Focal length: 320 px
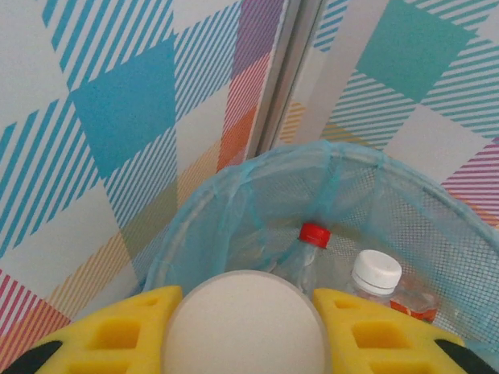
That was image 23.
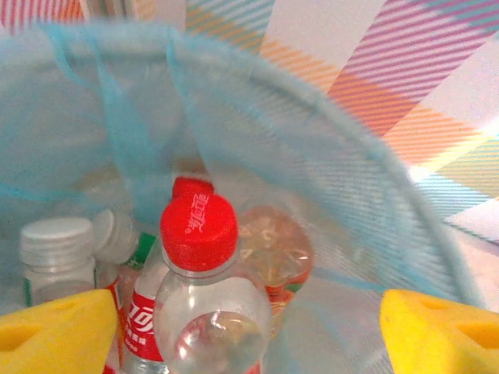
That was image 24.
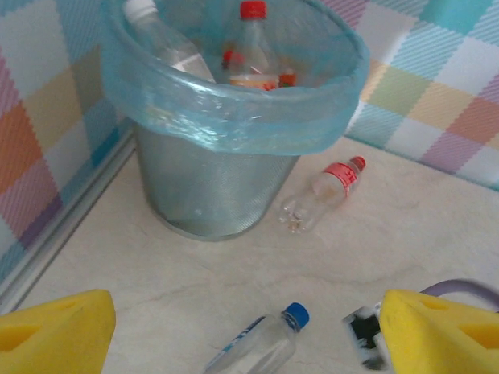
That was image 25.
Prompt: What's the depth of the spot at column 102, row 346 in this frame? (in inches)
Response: 3.4in

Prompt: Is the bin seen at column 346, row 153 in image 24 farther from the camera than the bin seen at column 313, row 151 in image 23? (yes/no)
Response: no

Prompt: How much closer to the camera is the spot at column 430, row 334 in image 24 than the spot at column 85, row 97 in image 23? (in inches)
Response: 4.6in

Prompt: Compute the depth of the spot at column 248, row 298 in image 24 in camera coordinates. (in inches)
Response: 5.9in

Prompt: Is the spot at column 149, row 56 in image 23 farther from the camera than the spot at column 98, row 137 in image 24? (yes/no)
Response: yes

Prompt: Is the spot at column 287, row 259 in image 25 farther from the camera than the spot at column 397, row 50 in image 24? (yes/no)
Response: yes

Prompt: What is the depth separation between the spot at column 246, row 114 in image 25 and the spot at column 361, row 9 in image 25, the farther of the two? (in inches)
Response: 11.4in

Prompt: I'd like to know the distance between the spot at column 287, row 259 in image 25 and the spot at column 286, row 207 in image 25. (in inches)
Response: 3.2in

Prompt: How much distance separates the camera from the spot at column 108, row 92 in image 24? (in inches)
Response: 6.0in

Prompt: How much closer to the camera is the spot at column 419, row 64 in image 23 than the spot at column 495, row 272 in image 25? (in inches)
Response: 8.3in

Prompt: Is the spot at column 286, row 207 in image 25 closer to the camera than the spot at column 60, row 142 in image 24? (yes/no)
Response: no

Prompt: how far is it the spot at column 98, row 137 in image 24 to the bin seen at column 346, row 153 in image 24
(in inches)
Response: 5.3in

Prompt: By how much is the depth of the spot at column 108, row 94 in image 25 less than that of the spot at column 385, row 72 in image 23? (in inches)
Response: 2.7in

